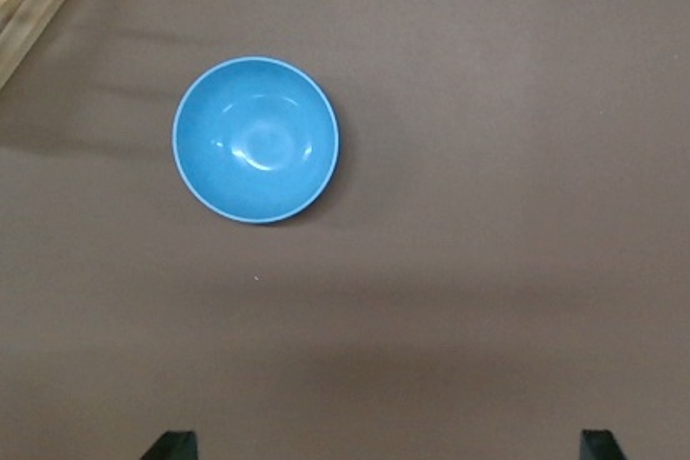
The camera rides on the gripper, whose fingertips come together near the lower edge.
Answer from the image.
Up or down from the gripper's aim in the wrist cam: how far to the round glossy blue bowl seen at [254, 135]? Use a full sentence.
In the gripper frame, the vertical correction needed to align with the round glossy blue bowl is 8.3 centimetres up.

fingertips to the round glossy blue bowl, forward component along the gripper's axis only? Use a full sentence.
Depth-wise, along the approach, the round glossy blue bowl lies in front of the fingers by 40.6 centimetres.

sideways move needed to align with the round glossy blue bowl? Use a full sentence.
The side offset from the fingertips to the round glossy blue bowl works out to 14.5 centimetres left.

